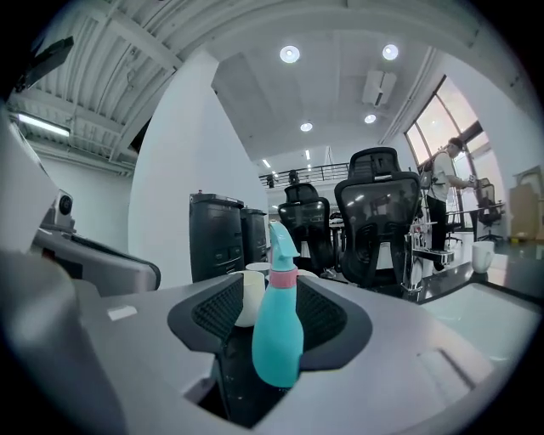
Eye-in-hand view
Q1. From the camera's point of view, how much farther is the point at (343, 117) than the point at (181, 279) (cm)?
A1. 347.2 cm.

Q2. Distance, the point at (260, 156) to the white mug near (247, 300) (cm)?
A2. 745.4 cm.

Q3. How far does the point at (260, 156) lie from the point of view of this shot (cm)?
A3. 680.8 cm.

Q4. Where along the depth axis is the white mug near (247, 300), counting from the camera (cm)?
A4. 20.8 cm.

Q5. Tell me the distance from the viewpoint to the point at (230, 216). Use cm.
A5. 111.3 cm.

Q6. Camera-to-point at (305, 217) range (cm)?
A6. 110.1 cm.

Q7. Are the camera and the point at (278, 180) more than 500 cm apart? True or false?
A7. True.

